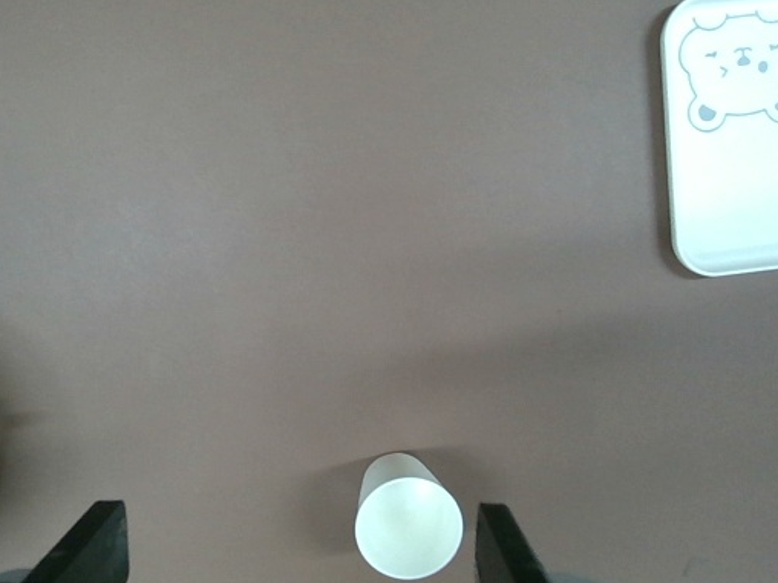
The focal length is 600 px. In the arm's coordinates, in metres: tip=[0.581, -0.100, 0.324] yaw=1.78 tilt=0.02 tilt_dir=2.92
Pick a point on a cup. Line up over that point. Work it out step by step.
Cup: pixel (411, 519)
Where the gripper would land: (323, 358)
Gap right in the image ~ 0.061 m
Gap up in the image ~ -0.103 m
Image right, in the arm's axes = (cos(yaw), sin(yaw)) = (cos(1.78), sin(1.78)) = (-0.208, 0.978)
Image up, in the arm's axes = (-sin(yaw), cos(yaw)) = (-0.978, -0.208)
Move = gap right * image right + gap up * image up = 0.061 * (-0.208, 0.978) + (-0.103) * (-0.978, -0.208) = (0.088, 0.081) m
New position = tip + move = (0.581, -0.100) + (0.088, 0.081) = (0.669, -0.019) m
Distance to move = sqrt(0.088**2 + 0.081**2) = 0.120 m
Lined up before the move (within 0.02 m)? 0.120 >= 0.02, so no
